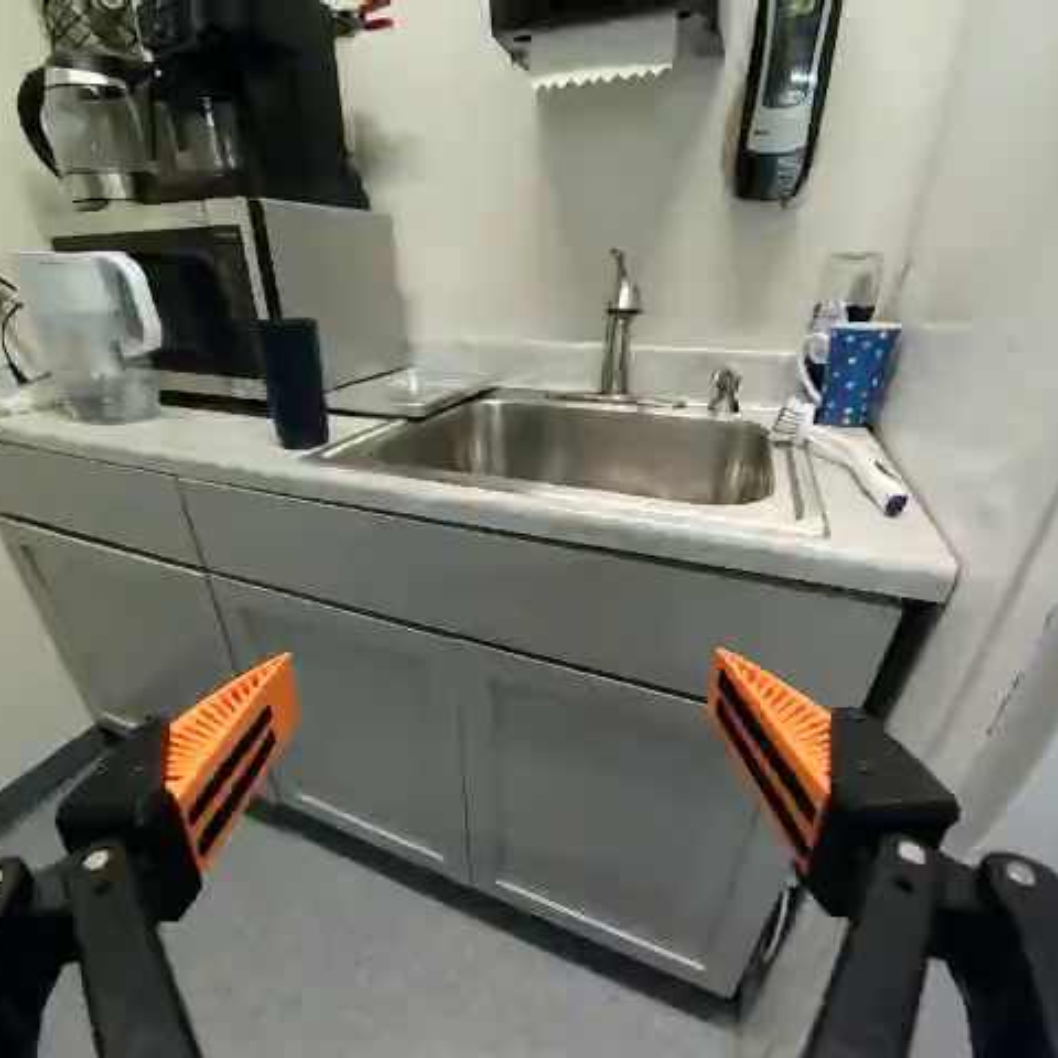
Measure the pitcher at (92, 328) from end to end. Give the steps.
True span ~ 24.8 cm
Endpoints: (82, 254), (106, 422)
Span in pixels = sqrt((106 - 82)**2 + (422 - 254)**2) = 170 px
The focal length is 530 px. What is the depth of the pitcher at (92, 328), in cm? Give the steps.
Depth = focal length * true span / span in pixels = 530 * 24.8 / 170 = 77.3 cm
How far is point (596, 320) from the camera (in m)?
0.992
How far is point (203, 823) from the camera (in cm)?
12.6
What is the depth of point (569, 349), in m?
1.009
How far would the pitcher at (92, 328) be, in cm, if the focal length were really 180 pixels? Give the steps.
Depth = focal length * true span / span in pixels = 180 * 24.8 / 170 = 26.3 cm
